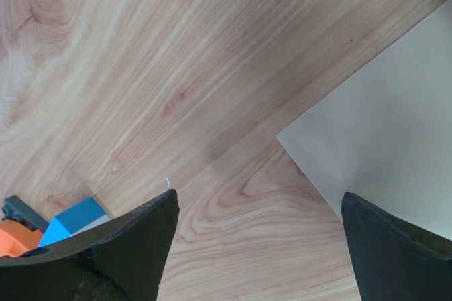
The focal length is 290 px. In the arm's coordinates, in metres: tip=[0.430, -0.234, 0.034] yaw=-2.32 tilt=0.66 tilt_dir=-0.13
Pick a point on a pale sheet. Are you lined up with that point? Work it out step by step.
Pale sheet: pixel (415, 139)
Where the gripper would land if it went straight down: (274, 183)
Error right in the picture ≈ 0.066 m
Error up in the picture ≈ 0.036 m
Picture right, in the arm's axes = (cos(yaw), sin(yaw)) = (cos(-2.32), sin(-2.32)) = (-0.681, -0.732)
Picture up, in the arm's axes = (-sin(yaw), cos(yaw)) = (0.732, -0.681)
Move = error right · picture right + error up · picture up = 0.066 · (-0.681, -0.732) + 0.036 · (0.732, -0.681) = (-0.019, -0.073) m
Goal = tip + move = (0.430, -0.234) + (-0.019, -0.073) = (0.411, -0.307) m
Length of the move = √((-0.019)² + (-0.073)²) = 0.075 m
Lined up (within 0.02 m)? 0.075 ≥ 0.02, so no
